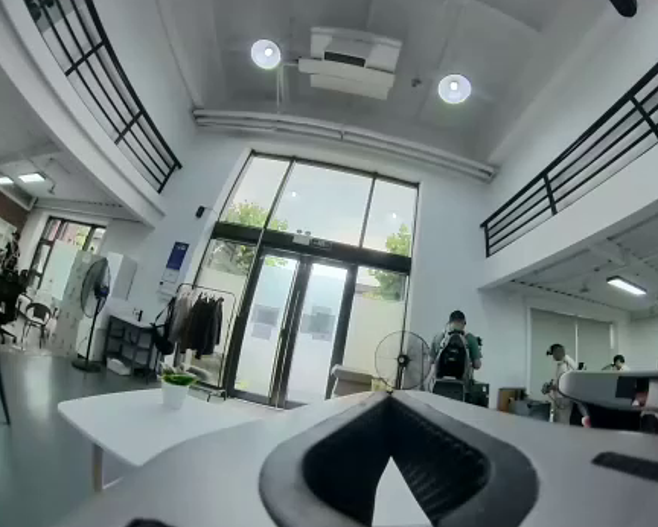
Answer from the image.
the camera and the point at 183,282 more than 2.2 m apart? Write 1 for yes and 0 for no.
1
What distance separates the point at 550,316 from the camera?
Around 3.16 m.
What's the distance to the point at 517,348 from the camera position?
Estimated at 2.94 m.
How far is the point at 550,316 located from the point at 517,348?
I get 1.27 m.
